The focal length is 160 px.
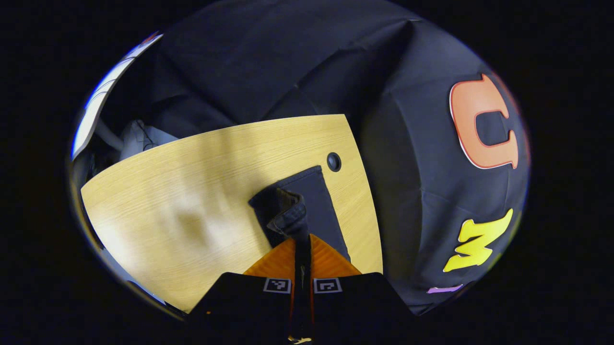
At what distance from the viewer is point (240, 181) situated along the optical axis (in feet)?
0.76

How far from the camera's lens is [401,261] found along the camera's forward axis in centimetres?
46.9

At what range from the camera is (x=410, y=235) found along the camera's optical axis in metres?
0.42

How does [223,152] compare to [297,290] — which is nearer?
[297,290]

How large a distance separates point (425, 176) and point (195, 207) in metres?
0.53

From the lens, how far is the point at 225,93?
0.50 meters

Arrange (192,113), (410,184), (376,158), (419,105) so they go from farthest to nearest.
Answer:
1. (192,113)
2. (376,158)
3. (410,184)
4. (419,105)

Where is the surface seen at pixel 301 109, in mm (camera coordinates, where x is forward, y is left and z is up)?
(592, 20, 322)

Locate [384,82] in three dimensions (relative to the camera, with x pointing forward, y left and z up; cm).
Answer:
(31.6, -22.0, 30.1)

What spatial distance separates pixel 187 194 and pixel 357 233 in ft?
1.47

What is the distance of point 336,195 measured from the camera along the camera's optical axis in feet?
1.24

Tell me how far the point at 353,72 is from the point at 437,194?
501 millimetres

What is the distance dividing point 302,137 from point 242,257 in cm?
29.8

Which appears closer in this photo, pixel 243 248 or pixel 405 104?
pixel 243 248

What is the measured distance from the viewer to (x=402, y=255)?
460mm

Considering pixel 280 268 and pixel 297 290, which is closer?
pixel 297 290

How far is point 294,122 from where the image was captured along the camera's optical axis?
320 mm

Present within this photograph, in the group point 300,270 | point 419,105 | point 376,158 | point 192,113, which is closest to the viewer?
point 300,270

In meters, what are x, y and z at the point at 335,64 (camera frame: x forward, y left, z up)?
(0.382, -0.096, 0.430)

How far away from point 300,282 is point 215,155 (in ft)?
0.74

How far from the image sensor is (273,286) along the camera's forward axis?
5.9 centimetres

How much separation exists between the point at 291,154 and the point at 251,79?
0.43 metres

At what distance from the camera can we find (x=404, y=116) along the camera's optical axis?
32.1 centimetres
